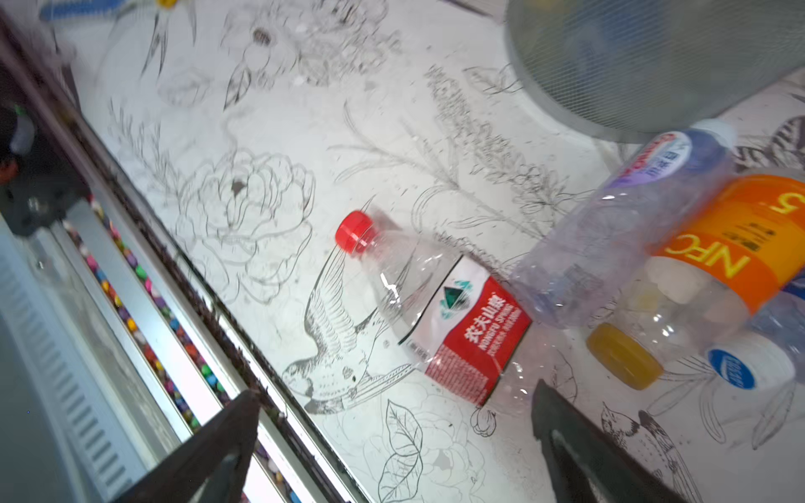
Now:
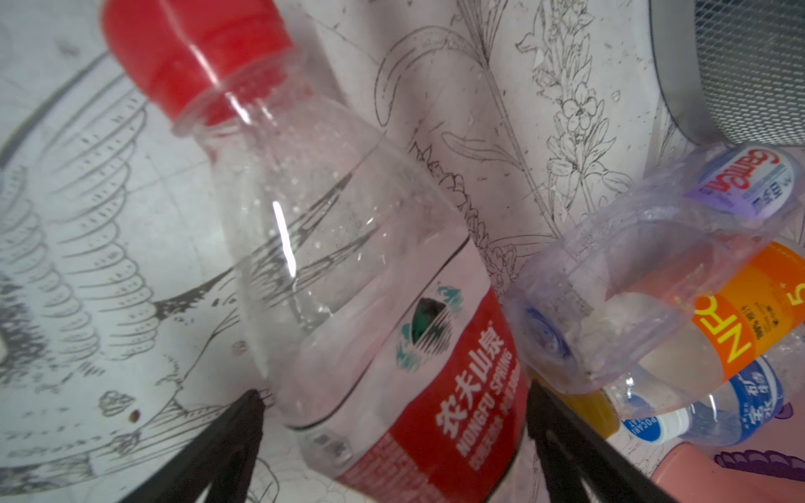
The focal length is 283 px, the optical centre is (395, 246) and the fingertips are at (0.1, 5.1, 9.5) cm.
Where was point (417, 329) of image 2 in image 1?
[449, 302]
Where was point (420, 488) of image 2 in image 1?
[464, 367]
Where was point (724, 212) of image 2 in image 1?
[629, 187]
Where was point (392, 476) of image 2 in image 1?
[449, 363]
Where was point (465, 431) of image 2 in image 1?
[483, 339]
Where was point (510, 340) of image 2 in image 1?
[512, 300]
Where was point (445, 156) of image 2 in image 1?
[454, 232]
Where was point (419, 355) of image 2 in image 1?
[452, 312]
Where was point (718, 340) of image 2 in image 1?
[706, 264]
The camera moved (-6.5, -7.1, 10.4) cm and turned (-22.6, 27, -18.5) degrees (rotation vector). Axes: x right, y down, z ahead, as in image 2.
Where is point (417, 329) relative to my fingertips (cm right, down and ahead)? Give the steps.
Same point in image 1: (449, 302)
Lens distortion: small
Without the rotation = (449, 302) rotated by (22.6, -27, 18.5) degrees = (311, 181)
Shift in y = 181 - 329 = -148 px
Pixels from centre = 181 - 246 = -65 px
Depth = (focal length · move down - pixels from centre · move ahead) / shift = (283 · (-7.1) - (-65) · 10.4) / (-148) = (-2009.3 - (-676)) / (-148) = -1333.3 / (-148) = 9.0 cm
Right of the camera ≈ 0.7 cm
Down from the camera ≈ 2.4 cm
Offset = (right, down, depth) - fingertips = (0.7, 2.4, 9.0) - (0.1, 5.1, 9.5) = (0.6, -2.7, -0.5) cm
Between the fingers? no
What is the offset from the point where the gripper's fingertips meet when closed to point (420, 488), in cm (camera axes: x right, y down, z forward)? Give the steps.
Same point in image 1: (464, 367)
Lens distortion: small
Without the rotation = (464, 367) rotated by (22.6, -27, 18.5) degrees = (306, 243)
Shift in y = 243 - 488 = -245 px
Pixels from centre = 243 - 246 = -3 px
Depth = (focal length · move down - pixels from centre · move ahead) / shift = (283 · (-7.1) - (-3) · 10.4) / (-245) = (-2009.3 - (-31.2)) / (-245) = -1978.1 / (-245) = 8.1 cm
Right of the camera ≈ 0.7 cm
Down from the camera ≈ 6.4 cm
Offset = (right, down, depth) - fingertips = (0.7, 6.4, 8.1) - (0.1, 5.1, 9.5) = (0.6, 1.3, -1.4) cm
Between the fingers? yes
